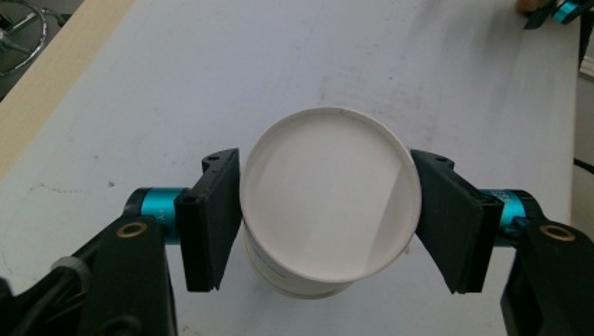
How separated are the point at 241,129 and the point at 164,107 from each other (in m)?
0.082

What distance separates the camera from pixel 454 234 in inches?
2.99

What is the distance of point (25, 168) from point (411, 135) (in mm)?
369

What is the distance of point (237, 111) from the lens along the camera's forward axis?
1.011ft

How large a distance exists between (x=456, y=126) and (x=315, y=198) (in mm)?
281

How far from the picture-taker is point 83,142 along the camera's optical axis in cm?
29.0

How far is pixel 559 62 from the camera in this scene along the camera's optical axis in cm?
34.7

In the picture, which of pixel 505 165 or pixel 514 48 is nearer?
pixel 505 165

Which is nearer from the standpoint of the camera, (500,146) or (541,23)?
(500,146)

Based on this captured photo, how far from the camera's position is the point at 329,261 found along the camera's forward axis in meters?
0.082

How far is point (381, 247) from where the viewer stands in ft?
0.277

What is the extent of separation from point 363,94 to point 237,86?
133 mm

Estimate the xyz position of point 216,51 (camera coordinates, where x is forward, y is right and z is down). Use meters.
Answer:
(0.331, -0.088, -0.128)

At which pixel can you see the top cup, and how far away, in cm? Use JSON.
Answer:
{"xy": [329, 203], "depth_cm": 8.7}

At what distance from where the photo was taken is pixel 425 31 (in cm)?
35.3

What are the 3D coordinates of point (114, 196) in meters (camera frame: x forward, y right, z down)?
(0.274, -0.166, 0.026)

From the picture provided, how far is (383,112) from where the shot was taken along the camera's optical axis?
1.033ft

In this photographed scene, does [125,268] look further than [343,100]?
No
